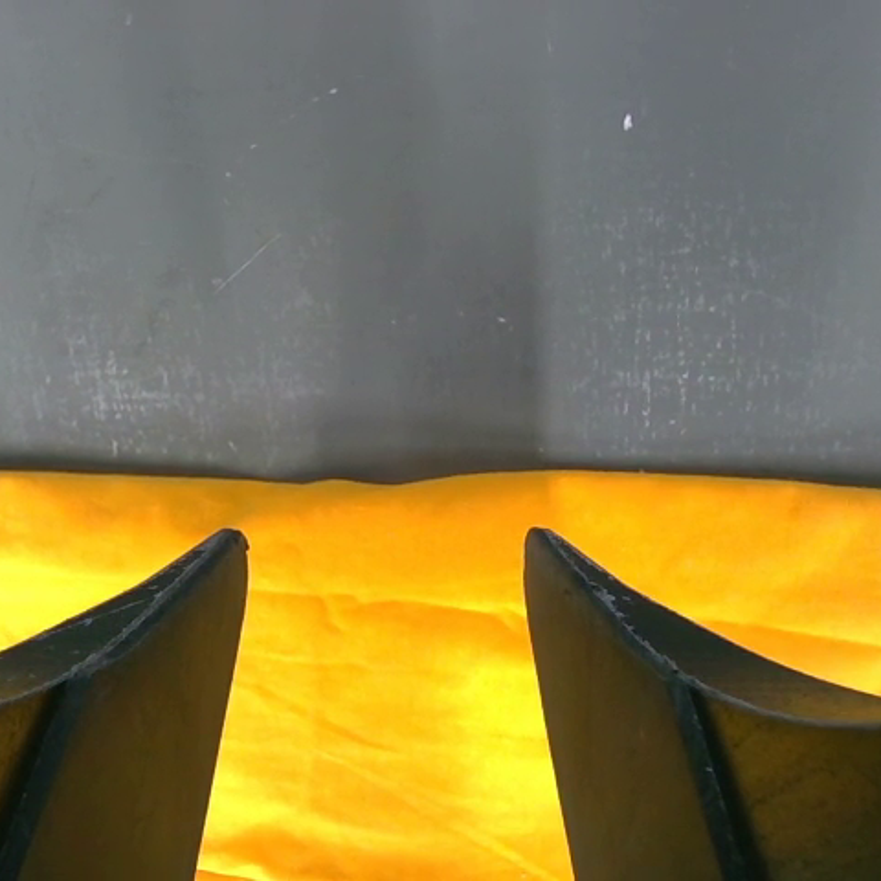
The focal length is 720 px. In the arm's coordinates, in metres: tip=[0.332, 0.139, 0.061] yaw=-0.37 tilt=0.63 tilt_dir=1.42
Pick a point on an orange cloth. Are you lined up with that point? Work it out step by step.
Orange cloth: at (388, 753)
Where the gripper would land if lowered vertically: (406, 490)
Gap right in the image ≈ -0.006 m
Gap up in the image ≈ -0.085 m
Image right, in the arm's axes = (cos(yaw), sin(yaw)) = (cos(-0.37), sin(-0.37)) = (0.932, -0.362)
Image up, in the arm's axes = (-sin(yaw), cos(yaw)) = (0.362, 0.932)
Move = gap right × image right + gap up × image up = -0.006 × (0.932, -0.362) + (-0.085) × (0.362, 0.932) = (-0.036, -0.077) m
Goal = tip + move = (0.332, 0.139) + (-0.036, -0.077) = (0.296, 0.062) m
Distance to move = √((-0.036)² + (-0.077)²) = 0.085 m
Lined up (within 0.02 m)? 0.085 ≥ 0.02, so no
